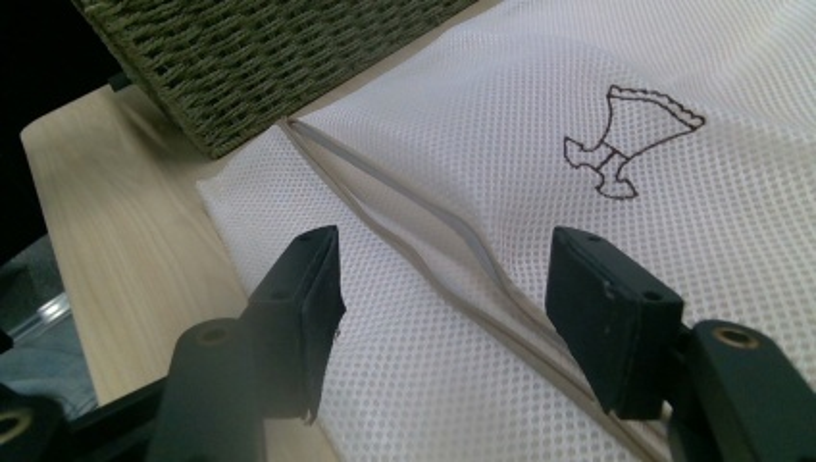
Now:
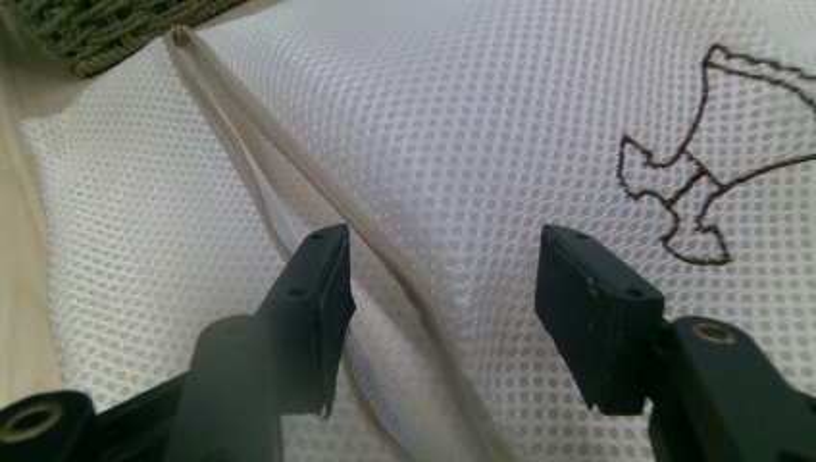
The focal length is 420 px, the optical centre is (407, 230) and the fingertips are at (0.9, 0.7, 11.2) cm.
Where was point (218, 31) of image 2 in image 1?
[310, 117]
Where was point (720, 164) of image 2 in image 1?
[624, 146]
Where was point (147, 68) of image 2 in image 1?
[270, 142]
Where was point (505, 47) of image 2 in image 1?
[490, 99]
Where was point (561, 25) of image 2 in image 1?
[520, 85]
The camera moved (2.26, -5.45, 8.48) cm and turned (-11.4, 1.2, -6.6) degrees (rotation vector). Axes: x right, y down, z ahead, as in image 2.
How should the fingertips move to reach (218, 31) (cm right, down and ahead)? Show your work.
Same point in image 1: (310, 117)
Lens distortion: small
Without the rotation = (310, 117) rotated by (11.4, -1.2, 6.6) degrees = (312, 8)
Shift in x = 312 - 218 = 94 px
Pixels from centre = 312 - 407 = -95 px
Depth = (focal length × move right - pixels from centre × move ahead) / shift = (420 × 2.26 - (-95) × 8.48) / 94 = (949.2 - (-805.6)) / 94 = 1754.8 / 94 = 18.7 cm
Right of the camera = (x - centre x) × depth / focal length = (218 - 407) × 18.7 / 420 = -8.4 cm
Down from the camera = (y - centre y) × depth / focal length = (31 - 230) × 18.7 / 420 = -8.9 cm
From the fingertips = (right, down, depth) - fingertips = (-8.4, -8.9, 18.7) - (0.9, 0.7, 11.2) = (-9.3, -9.6, 7.5) cm
Is that point where the fingertips would close? no
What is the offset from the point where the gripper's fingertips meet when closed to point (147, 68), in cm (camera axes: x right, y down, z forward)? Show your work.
Same point in image 1: (270, 142)
Lens distortion: small
Without the rotation = (270, 142) rotated by (11.4, -1.2, 6.6) degrees = (267, 31)
Shift in x = 267 - 147 = 120 px
Pixels from centre = 267 - 407 = -140 px
Depth = (focal length × move right - pixels from centre × move ahead) / shift = (420 × 2.26 - (-140) × 8.48) / 120 = (949.2 - (-1187.2)) / 120 = 2136.4 / 120 = 17.8 cm
Right of the camera ≈ -11.2 cm
Down from the camera ≈ -7.0 cm
From the fingertips = (right, down, depth) - fingertips = (-11.2, -7.0, 17.8) - (0.9, 0.7, 11.2) = (-12.1, -7.7, 6.6) cm
Is that point where the fingertips would close? no
